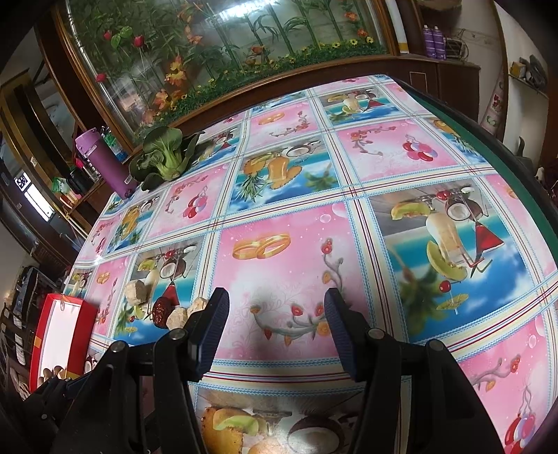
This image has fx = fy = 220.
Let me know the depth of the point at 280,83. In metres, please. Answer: 0.910
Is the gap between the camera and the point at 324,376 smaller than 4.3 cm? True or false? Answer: False.
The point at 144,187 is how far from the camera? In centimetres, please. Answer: 36.4
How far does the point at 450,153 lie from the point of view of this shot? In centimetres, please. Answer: 17.2
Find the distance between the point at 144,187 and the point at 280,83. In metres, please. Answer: 0.929
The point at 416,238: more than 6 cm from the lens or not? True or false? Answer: True.
